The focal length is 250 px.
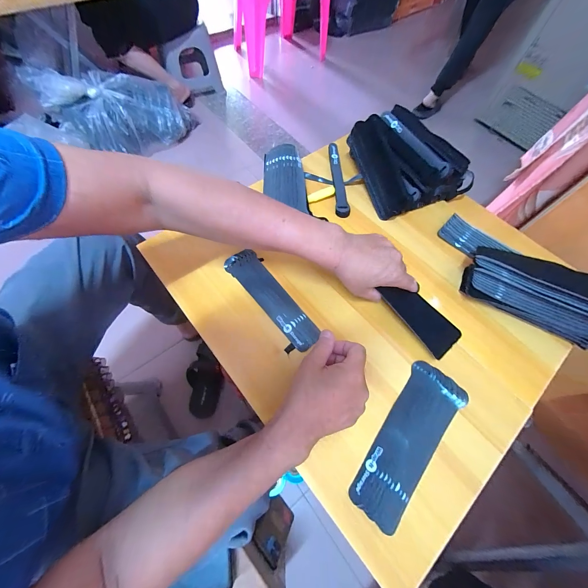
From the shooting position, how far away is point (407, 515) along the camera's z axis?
0.966ft

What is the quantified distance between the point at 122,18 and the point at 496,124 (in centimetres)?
201.9

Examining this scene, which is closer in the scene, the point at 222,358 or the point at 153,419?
the point at 222,358

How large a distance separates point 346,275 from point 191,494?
299 millimetres

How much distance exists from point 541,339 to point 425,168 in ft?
1.127

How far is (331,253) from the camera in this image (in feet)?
1.041

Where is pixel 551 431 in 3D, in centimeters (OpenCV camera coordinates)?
(74.2, 39.5, 72.5)

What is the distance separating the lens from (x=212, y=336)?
387mm

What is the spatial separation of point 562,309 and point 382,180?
1.160 ft

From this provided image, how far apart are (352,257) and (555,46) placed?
1.740 metres

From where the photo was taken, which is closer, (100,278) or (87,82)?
(100,278)

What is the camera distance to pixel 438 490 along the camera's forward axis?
0.307 metres

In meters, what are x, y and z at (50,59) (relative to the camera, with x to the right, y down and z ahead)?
(-1.348, -1.294, 1.390)

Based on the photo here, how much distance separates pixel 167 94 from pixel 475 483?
5.504 feet

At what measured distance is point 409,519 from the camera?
0.958 feet

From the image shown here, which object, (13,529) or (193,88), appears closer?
(13,529)

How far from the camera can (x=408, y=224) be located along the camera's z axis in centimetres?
49.9

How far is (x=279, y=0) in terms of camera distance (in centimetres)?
189.7

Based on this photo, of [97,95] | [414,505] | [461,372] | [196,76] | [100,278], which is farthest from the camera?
[196,76]

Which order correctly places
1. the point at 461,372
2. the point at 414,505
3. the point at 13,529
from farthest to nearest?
the point at 461,372 → the point at 414,505 → the point at 13,529

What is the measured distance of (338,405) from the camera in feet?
0.864

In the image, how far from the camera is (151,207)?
0.271 metres

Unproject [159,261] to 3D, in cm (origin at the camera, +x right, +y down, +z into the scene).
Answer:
(-23.1, -5.6, 43.1)
